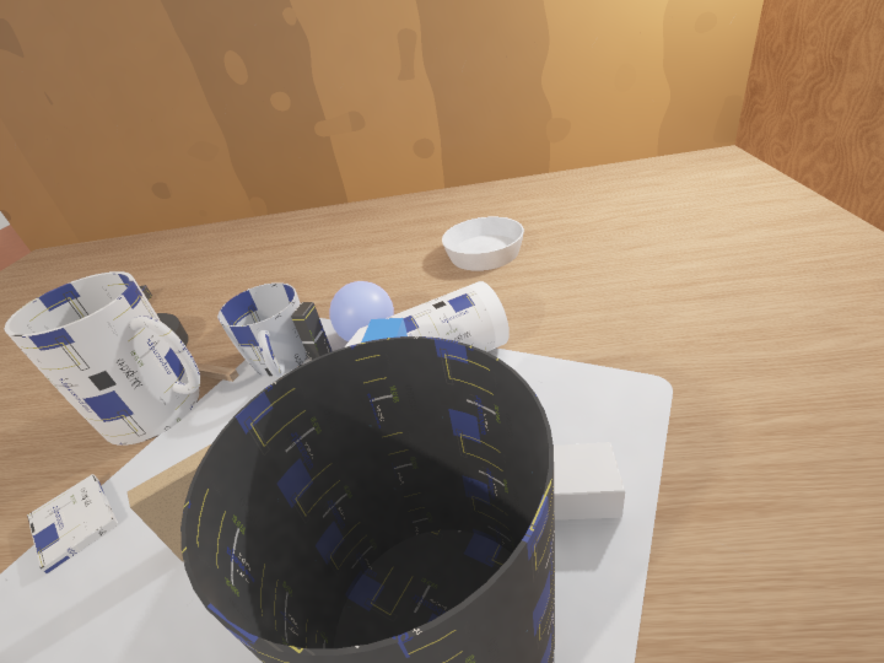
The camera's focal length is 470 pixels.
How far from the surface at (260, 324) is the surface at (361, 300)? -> 9.7 centimetres.
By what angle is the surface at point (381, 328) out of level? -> 0 deg.
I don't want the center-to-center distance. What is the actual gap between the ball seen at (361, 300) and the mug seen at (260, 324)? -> 2.7 centimetres.
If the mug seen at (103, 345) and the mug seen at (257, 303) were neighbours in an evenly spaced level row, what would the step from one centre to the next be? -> 13.5 centimetres.
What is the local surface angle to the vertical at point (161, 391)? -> 2 deg.
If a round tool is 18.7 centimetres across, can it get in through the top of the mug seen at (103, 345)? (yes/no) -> No.
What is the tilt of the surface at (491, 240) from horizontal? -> 2 deg.
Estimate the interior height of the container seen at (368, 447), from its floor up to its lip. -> 16.1 centimetres.
